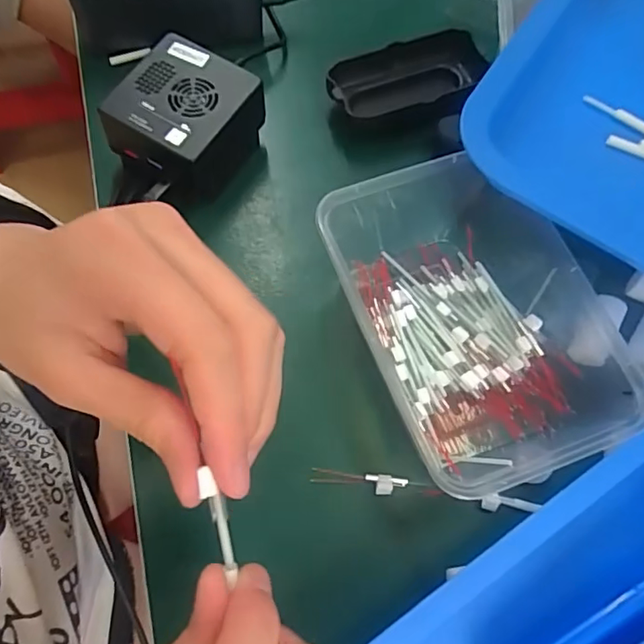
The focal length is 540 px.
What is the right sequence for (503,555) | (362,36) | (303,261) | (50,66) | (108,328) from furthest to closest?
(50,66)
(362,36)
(303,261)
(503,555)
(108,328)

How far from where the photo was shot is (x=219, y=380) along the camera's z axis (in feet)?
0.456

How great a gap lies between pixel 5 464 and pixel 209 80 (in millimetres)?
290

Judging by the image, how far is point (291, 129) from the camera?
39.2 cm

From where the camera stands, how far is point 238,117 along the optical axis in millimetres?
329

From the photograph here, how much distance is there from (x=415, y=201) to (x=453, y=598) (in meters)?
0.240

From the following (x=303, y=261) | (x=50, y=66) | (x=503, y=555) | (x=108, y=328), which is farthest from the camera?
(x=50, y=66)

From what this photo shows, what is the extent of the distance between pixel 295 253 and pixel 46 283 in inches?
8.92

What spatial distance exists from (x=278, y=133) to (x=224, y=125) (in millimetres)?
76

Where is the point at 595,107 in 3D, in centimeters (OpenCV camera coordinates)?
(15.3, -12.0, 32.3)

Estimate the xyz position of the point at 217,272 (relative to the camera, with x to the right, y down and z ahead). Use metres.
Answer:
(-0.031, -0.014, 0.156)

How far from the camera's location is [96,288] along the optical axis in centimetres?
14.2

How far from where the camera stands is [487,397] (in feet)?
1.013

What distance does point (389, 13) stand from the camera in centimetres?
44.5

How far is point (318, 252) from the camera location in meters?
0.360

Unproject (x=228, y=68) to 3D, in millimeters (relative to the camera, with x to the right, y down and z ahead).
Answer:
(-59, -155, 341)

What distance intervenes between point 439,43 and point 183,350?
1.154 ft

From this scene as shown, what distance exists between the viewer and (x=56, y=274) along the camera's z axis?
0.474 ft

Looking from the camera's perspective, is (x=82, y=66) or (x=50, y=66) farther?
(x=50, y=66)

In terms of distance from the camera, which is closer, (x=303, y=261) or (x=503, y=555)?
(x=503, y=555)

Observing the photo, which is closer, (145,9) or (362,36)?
(145,9)

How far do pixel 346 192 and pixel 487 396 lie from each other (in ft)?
0.454

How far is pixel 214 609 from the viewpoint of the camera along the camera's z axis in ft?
0.456
